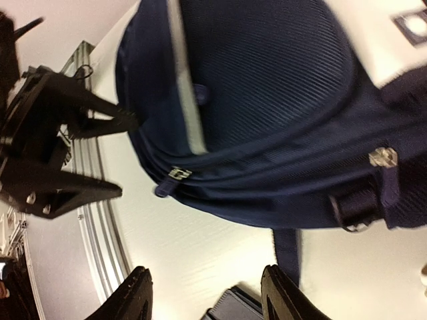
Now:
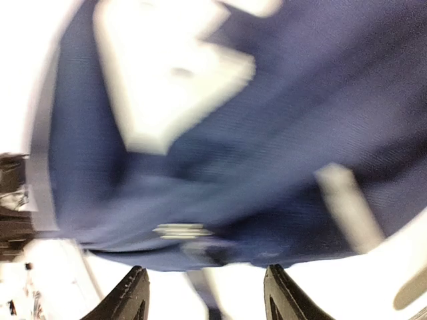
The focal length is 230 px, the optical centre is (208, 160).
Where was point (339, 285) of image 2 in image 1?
[381, 250]
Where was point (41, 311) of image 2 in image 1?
[21, 243]
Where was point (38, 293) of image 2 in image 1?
[23, 223]
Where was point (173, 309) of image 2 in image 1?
[206, 256]
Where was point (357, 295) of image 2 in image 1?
[392, 261]
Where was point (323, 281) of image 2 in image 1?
[369, 244]
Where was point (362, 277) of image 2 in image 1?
[400, 246]
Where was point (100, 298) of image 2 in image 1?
[110, 237]
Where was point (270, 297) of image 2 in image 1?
on the gripper
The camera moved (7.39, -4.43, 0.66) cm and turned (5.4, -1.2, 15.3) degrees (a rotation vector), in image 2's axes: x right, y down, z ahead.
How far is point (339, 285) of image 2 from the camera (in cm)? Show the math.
Match in image 1: (381, 250)
Lens distortion: too large to triangulate
Depth: about 13.5 cm
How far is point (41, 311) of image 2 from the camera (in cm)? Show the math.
Match in image 1: (21, 243)
Lens distortion: too large to triangulate
Depth: about 59.0 cm
